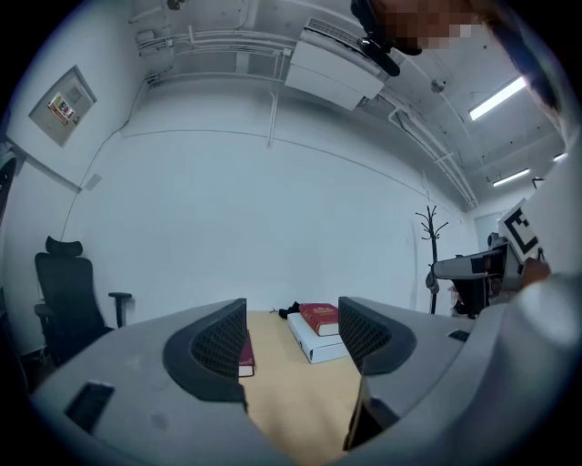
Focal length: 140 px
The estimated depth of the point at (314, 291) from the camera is 35.9 in.
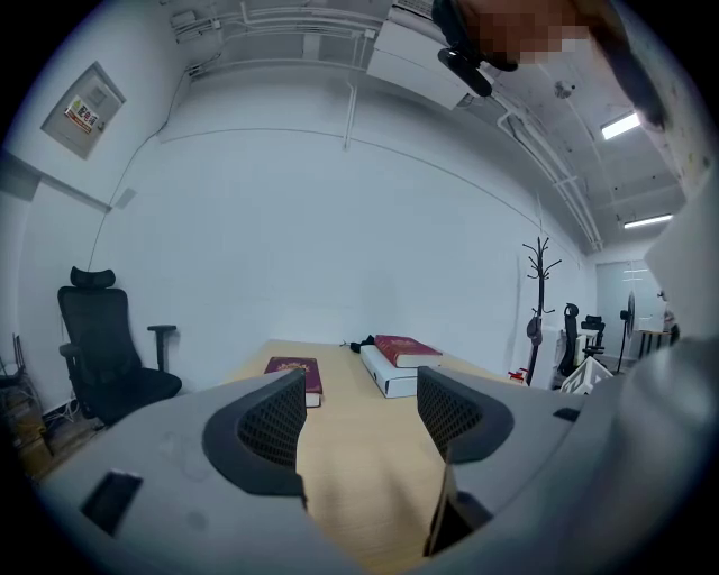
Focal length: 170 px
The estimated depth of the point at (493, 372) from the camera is 48.5 in.
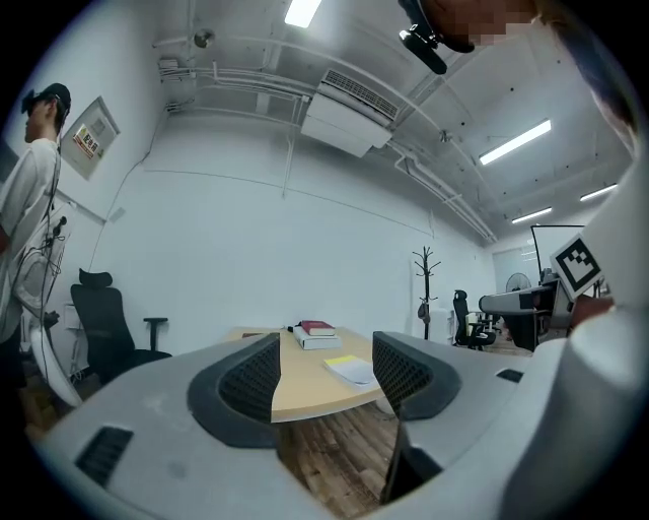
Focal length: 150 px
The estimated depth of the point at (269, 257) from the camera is 51.0 in.
